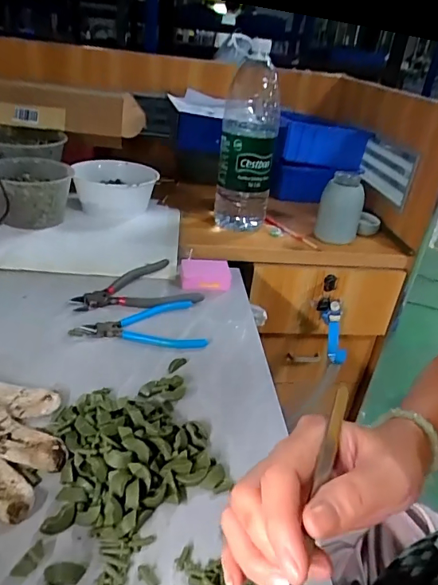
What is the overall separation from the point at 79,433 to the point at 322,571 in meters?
0.269

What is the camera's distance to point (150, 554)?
0.329 meters

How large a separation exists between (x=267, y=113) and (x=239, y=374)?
19.04 inches

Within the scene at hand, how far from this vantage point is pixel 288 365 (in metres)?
0.975

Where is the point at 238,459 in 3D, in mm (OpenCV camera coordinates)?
(18, 154, 413)

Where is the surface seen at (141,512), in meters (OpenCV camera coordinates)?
(-0.061, 0.172, 0.350)

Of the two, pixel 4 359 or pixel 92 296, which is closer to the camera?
pixel 4 359

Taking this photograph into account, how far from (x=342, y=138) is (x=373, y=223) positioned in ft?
0.857

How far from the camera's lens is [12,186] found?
2.385ft

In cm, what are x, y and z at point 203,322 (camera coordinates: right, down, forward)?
(-2.1, 4.0, 60.6)

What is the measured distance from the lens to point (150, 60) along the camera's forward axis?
111.9 cm

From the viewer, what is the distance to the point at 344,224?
870mm

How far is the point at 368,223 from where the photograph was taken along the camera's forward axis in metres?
0.899

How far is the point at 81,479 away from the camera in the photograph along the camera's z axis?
367 millimetres

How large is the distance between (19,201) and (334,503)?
0.705m

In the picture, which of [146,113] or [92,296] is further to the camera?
[146,113]

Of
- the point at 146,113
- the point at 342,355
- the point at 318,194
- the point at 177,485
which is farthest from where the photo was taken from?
the point at 146,113

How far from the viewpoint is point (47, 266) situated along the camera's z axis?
2.268 ft

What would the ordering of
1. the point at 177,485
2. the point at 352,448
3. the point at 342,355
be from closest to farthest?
the point at 352,448 → the point at 177,485 → the point at 342,355

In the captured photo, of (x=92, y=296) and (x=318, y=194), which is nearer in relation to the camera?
(x=92, y=296)

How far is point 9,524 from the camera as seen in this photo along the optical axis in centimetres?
33.8

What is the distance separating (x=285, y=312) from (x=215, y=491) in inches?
20.81

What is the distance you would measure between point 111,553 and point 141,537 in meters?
0.025
